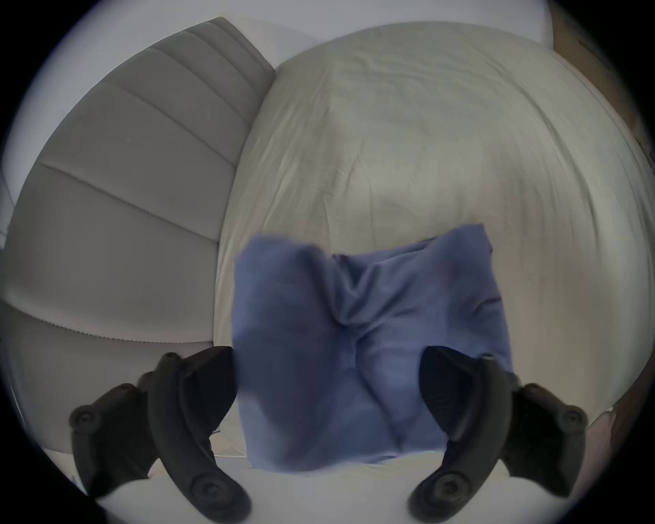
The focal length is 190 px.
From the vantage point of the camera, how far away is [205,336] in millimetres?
237

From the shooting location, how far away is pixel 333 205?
8.05 inches

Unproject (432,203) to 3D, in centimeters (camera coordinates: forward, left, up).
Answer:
(16.0, -9.9, 5.6)

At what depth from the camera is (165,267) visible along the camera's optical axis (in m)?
0.197

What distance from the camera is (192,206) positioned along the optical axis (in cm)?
24.1

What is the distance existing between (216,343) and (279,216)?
0.203m

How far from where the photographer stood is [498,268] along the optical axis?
123mm

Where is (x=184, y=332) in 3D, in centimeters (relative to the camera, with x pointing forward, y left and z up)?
(20.8, 19.7, -9.5)

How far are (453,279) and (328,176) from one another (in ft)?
0.578

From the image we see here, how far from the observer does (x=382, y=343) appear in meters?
0.134

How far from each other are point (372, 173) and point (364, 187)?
2.0 cm

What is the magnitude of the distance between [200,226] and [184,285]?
0.094 m

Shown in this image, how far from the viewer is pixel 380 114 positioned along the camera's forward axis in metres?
0.210

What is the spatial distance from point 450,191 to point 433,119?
11.3 cm

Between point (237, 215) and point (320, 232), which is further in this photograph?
point (237, 215)

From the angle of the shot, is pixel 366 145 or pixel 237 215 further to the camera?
pixel 237 215

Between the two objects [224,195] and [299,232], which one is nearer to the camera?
[299,232]

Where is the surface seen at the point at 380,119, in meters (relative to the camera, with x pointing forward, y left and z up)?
(0.208, -0.070, 0.193)

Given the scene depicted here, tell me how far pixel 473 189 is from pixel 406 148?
88 mm

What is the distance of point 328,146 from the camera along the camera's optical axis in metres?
0.232

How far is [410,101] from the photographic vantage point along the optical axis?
19.6 cm
